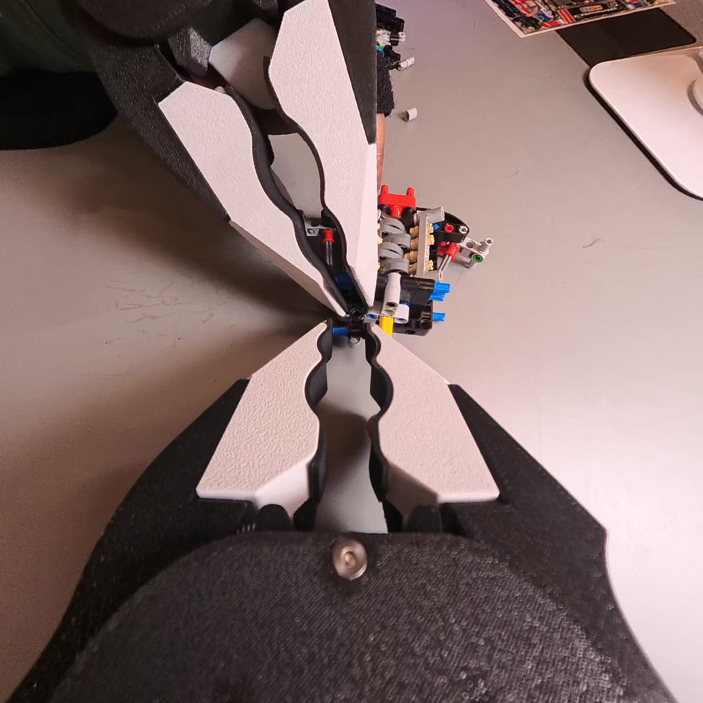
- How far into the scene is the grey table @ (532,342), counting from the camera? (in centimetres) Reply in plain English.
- The camera is separated from the grey table @ (532,342) by 17.9 centimetres.
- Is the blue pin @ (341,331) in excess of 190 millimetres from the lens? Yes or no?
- No
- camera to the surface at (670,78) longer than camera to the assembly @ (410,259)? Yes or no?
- Yes
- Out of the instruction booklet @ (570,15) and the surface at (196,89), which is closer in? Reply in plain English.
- Of the two, the instruction booklet @ (570,15) and the surface at (196,89), the one nearest the camera is the surface at (196,89).
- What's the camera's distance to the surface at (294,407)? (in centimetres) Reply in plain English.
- The surface at (294,407) has a depth from the camera of 8.5 centimetres.
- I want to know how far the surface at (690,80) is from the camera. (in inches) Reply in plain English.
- The surface at (690,80) appears at a camera distance of 10.5 inches.
